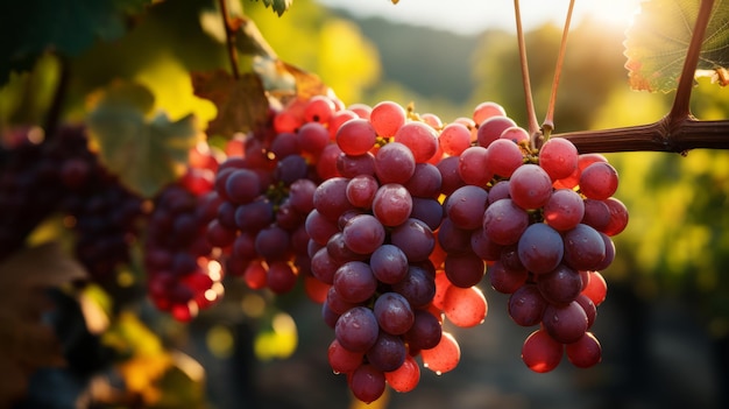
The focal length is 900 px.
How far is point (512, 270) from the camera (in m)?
0.365
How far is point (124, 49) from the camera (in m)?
0.634
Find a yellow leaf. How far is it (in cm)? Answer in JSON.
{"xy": [140, 139], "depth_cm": 56.0}
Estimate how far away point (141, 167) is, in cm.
55.2
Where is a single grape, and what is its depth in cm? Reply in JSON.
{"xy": [540, 248], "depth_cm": 34.4}
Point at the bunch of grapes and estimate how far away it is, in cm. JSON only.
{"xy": [390, 253], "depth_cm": 35.8}
